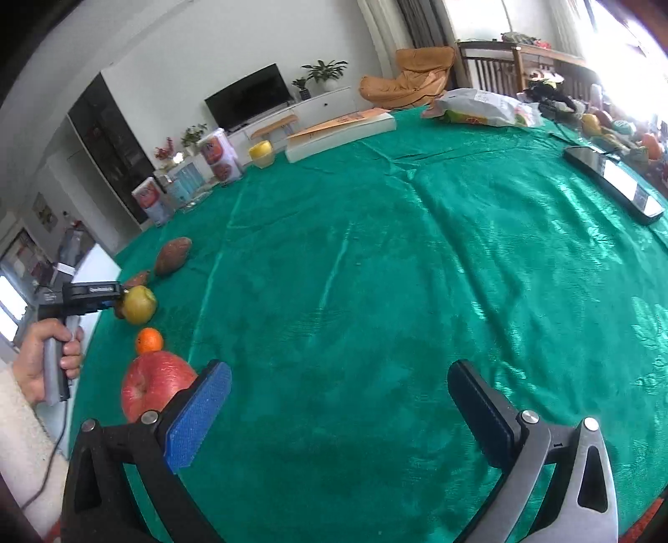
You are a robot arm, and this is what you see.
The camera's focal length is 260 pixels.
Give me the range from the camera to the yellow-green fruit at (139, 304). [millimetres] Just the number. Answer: 243
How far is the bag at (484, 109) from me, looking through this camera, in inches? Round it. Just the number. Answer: 11
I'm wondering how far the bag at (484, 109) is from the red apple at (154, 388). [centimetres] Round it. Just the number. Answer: 52
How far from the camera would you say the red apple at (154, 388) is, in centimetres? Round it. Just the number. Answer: 12
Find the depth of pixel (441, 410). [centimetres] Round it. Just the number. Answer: 11
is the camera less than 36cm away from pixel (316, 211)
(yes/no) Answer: yes
